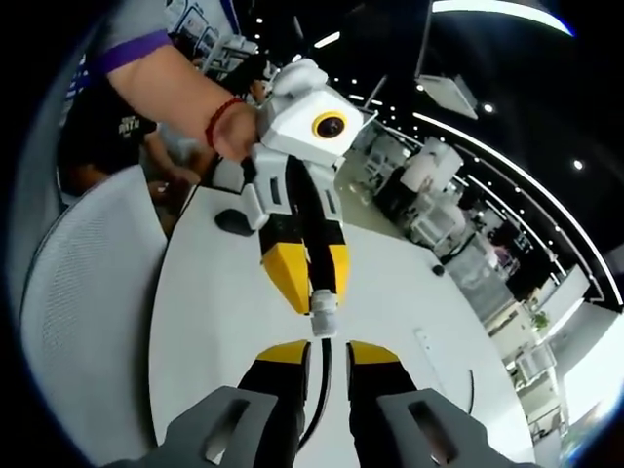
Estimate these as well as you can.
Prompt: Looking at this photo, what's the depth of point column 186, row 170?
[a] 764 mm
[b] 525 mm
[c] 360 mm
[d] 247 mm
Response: a

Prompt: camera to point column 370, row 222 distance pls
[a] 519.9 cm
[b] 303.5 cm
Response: b

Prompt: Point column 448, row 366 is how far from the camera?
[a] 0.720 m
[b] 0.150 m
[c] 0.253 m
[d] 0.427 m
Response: d

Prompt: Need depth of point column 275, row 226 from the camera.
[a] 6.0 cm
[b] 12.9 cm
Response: b

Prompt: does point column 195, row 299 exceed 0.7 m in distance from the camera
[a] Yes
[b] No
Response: b

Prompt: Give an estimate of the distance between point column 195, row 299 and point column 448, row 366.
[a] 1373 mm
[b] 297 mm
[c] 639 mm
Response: c

